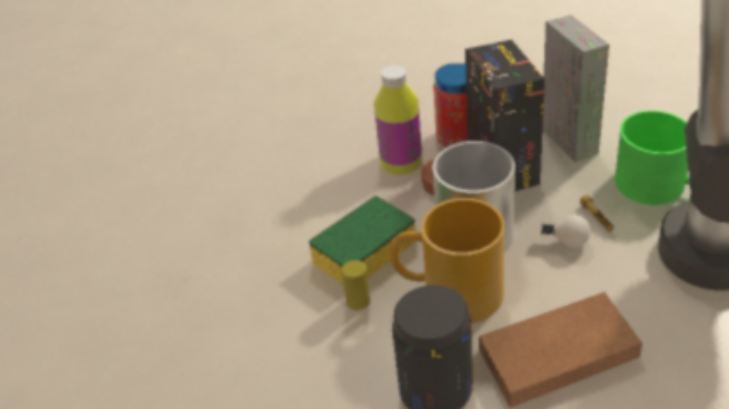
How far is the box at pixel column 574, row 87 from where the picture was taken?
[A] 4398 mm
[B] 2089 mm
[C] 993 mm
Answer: C
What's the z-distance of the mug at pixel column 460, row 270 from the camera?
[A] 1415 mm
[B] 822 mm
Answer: B
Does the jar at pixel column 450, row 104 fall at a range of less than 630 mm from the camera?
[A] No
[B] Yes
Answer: A
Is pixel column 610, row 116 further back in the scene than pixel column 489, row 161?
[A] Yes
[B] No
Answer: A
